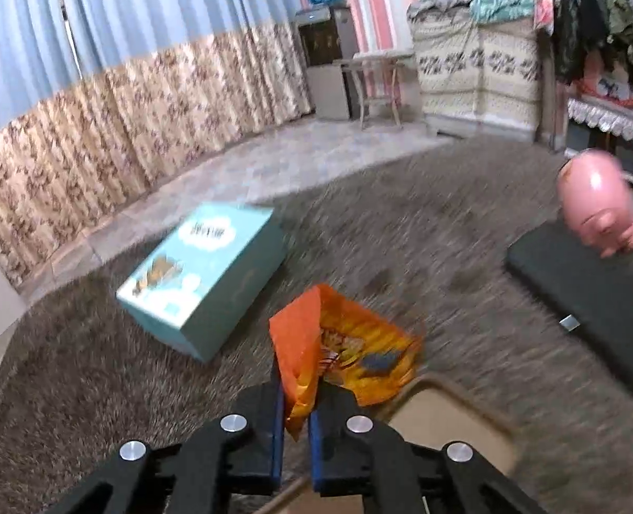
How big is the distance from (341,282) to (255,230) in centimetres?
7.3

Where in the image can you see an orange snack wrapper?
[336, 353]

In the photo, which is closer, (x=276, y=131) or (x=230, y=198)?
(x=230, y=198)

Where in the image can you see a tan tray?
(446, 421)

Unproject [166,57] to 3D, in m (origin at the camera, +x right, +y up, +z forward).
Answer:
(-0.999, 1.413, 1.751)

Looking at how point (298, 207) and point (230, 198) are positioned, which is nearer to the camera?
point (298, 207)

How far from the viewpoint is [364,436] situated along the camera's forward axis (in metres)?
0.068

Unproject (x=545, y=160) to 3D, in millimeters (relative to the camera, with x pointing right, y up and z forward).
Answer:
(303, 132, 335)

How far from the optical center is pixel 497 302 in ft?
0.654

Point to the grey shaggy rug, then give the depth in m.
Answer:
(86,379), 0.193 m

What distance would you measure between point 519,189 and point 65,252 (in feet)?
7.444

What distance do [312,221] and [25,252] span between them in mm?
2139

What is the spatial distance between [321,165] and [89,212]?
151.7 cm

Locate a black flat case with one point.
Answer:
(593, 305)

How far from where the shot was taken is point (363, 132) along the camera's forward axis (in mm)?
2203

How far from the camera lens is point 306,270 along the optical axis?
0.253m

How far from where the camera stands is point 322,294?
9.9 centimetres

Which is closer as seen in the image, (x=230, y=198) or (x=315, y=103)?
(x=230, y=198)

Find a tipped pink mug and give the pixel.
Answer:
(598, 211)

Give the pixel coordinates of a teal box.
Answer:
(201, 279)

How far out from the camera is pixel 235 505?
0.124 meters

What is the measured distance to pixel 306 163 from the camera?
1874 mm

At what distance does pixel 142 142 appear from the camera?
187.1 centimetres
